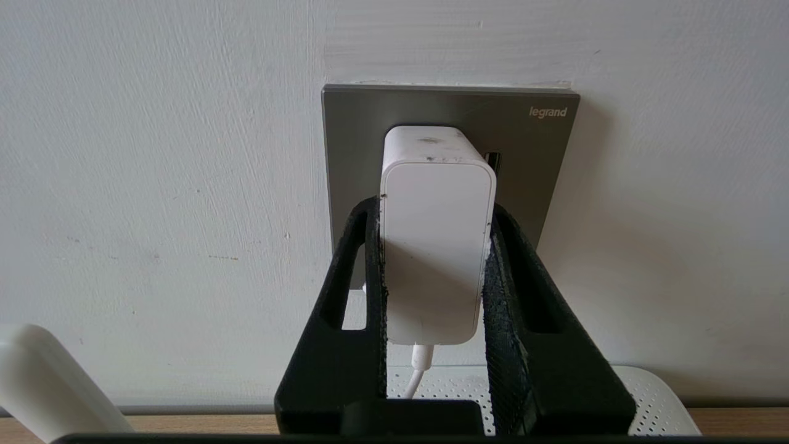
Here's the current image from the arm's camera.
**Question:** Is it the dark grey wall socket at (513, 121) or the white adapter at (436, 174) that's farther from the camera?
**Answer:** dark grey wall socket

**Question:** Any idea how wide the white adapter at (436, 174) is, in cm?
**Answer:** 3

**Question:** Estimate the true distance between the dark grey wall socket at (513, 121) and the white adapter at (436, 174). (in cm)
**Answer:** 5

